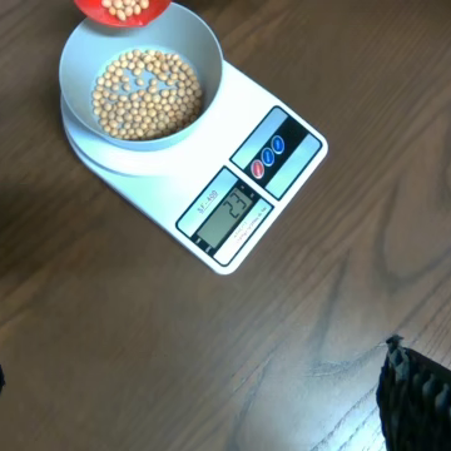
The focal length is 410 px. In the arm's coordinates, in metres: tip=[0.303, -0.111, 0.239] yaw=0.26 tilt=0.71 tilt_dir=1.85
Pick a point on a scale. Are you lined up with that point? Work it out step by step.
Scale: pixel (212, 186)
Where the gripper would land if lowered straight down: (193, 341)
Error right in the picture ≈ 0.015 m
Error up in the picture ≈ 0.125 m
Picture right, in the arm's axes = (cos(yaw), sin(yaw)) = (cos(0.26), sin(0.26)) = (0.966, 0.257)
Picture up, in the arm's axes = (-sin(yaw), cos(yaw)) = (-0.257, 0.966)
Move = error right * picture right + error up * picture up = 0.015 * (0.966, 0.257) + 0.125 * (-0.257, 0.966) = (-0.018, 0.125) m
Goal = tip + move = (0.303, -0.111) + (-0.018, 0.125) = (0.285, 0.014) m
Distance to move = sqrt((-0.018)^2 + 0.125^2) = 0.126 m
Lined up (within 0.02 m)? 0.126 >= 0.02, so no
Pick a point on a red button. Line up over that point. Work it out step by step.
Red button: pixel (257, 167)
Where the gripper would land if lowered straight down: (193, 341)
Error right in the picture ≈ 0.053 m
Error up in the picture ≈ 0.144 m
Picture right, in the arm's axes = (cos(yaw), sin(yaw)) = (cos(0.26), sin(0.26)) = (0.966, 0.257)
Picture up, in the arm's axes = (-sin(yaw), cos(yaw)) = (-0.257, 0.966)
Move = error right * picture right + error up * picture up = 0.053 * (0.966, 0.257) + 0.144 * (-0.257, 0.966) = (0.014, 0.153) m
Goal = tip + move = (0.303, -0.111) + (0.014, 0.153) = (0.317, 0.042) m
Distance to move = sqrt(0.014^2 + 0.153^2) = 0.154 m
Lined up already (within 0.02 m)? 0.154 >= 0.02, so no
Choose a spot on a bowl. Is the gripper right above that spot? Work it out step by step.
Bowl: pixel (177, 33)
Where the gripper would land if lowered straight down: (193, 341)
Error right in the picture ≈ -0.016 m
Error up in the picture ≈ 0.240 m
Picture right, in the arm's axes = (cos(yaw), sin(yaw)) = (cos(0.26), sin(0.26)) = (0.966, 0.257)
Picture up, in the arm's axes = (-sin(yaw), cos(yaw)) = (-0.257, 0.966)
Move = error right * picture right + error up * picture up = -0.016 * (0.966, 0.257) + 0.240 * (-0.257, 0.966) = (-0.077, 0.228) m
Goal = tip + move = (0.303, -0.111) + (-0.077, 0.228) = (0.226, 0.117) m
Distance to move = sqrt((-0.077)^2 + 0.228^2) = 0.241 m
Lined up (within 0.02 m)? 0.241 >= 0.02, so no
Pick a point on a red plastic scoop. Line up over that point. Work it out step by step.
Red plastic scoop: pixel (115, 23)
Where the gripper would land if lowered straight down: (193, 341)
Error right in the picture ≈ -0.054 m
Error up in the picture ≈ 0.209 m
Picture right, in the arm's axes = (cos(yaw), sin(yaw)) = (cos(0.26), sin(0.26)) = (0.966, 0.257)
Picture up, in the arm's axes = (-sin(yaw), cos(yaw)) = (-0.257, 0.966)
Move = error right * picture right + error up * picture up = -0.054 * (0.966, 0.257) + 0.209 * (-0.257, 0.966) = (-0.106, 0.188) m
Goal = tip + move = (0.303, -0.111) + (-0.106, 0.188) = (0.197, 0.077) m
Distance to move = sqrt((-0.106)^2 + 0.188^2) = 0.216 m
Lined up already (within 0.02 m)? 0.216 >= 0.02, so no
